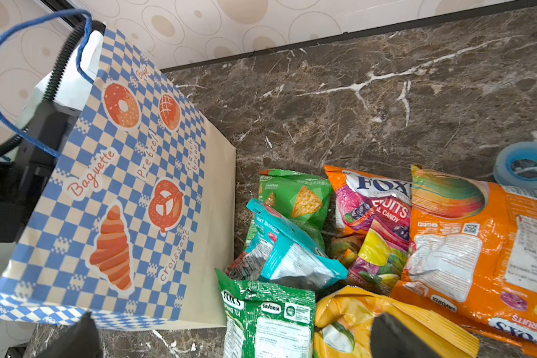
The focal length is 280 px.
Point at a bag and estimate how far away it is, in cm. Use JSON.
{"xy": [126, 238], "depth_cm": 24.5}
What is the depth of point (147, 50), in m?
0.767
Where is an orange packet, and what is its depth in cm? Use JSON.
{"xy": [481, 268], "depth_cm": 25.9}
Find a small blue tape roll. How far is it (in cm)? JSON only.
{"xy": [532, 150], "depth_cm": 28.8}
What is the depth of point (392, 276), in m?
0.291
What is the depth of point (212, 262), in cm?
35.5
